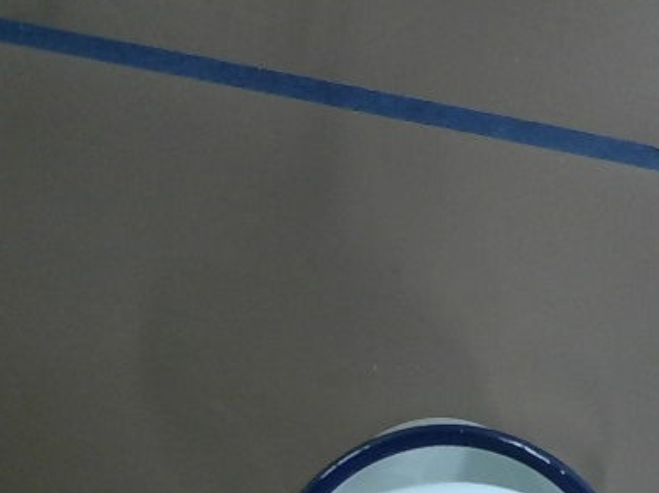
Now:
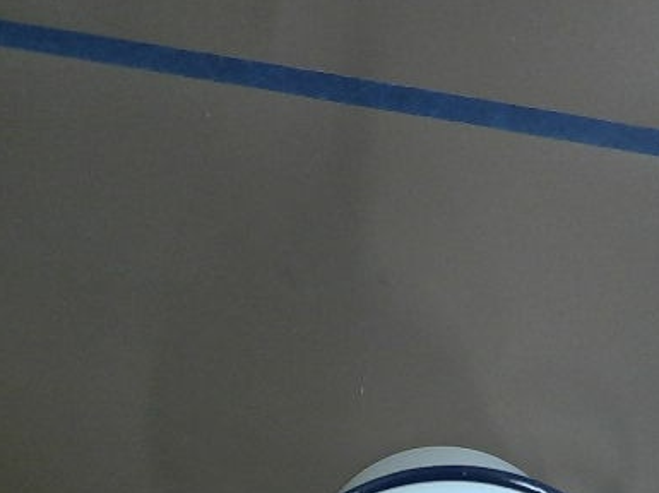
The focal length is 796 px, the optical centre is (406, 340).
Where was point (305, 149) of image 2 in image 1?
[330, 152]
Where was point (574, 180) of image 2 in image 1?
[566, 186]
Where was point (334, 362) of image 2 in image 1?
[350, 340]
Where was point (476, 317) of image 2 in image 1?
[476, 304]
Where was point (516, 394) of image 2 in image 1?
[509, 373]
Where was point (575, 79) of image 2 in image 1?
[570, 97]
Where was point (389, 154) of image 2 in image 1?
[404, 159]
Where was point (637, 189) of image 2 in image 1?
[622, 195]
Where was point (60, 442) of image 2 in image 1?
[108, 403]
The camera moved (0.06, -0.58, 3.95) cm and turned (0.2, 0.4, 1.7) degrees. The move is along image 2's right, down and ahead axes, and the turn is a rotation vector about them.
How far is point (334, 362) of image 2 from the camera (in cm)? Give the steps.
Match in image 1: (350, 340)
Lens distortion: small
Corrected for the turn = (350, 340) rotated by (-0.2, -0.4, -1.7) degrees = (344, 345)
Disparity in y = 345 - 362 = -17 px
Pixels from centre = 345 - 340 = 5 px
Depth = (focal length × move down - pixels from centre × move ahead) / disparity = (796 × (-0.58) - 5 × 3.95) / (-17) = (-461.68 - 19.75) / (-17) = -481.43 / (-17) = 28.3 cm
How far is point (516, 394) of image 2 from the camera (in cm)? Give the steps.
Match in image 1: (509, 373)
Lens distortion: small
Corrected for the turn = (509, 373) rotated by (-0.2, -0.4, -1.7) degrees = (504, 373)
Disparity in y = 373 - 394 = -21 px
Pixels from centre = 373 - 340 = 33 px
Depth = (focal length × move down - pixels from centre × move ahead) / disparity = (796 × (-0.58) - 33 × 3.95) / (-21) = (-461.68 - 130.35) / (-21) = -592.03 / (-21) = 28.2 cm
